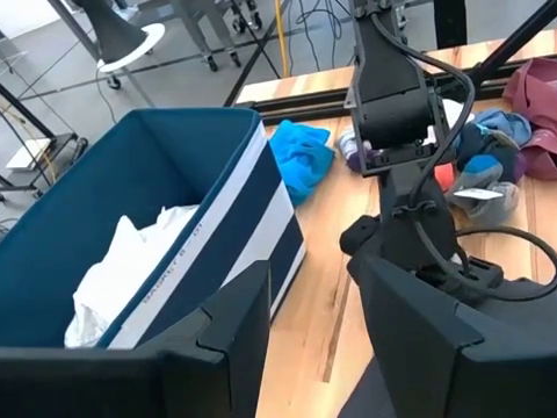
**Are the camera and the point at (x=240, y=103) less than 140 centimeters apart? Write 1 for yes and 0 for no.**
1

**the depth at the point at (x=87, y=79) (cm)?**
Approximately 340.9 centimeters.

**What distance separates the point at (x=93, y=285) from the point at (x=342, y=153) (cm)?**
Approximately 45.1 centimeters.

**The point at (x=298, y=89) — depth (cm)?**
Approximately 88.6 centimeters.

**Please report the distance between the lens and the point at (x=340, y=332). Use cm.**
Approximately 50.3 centimeters.

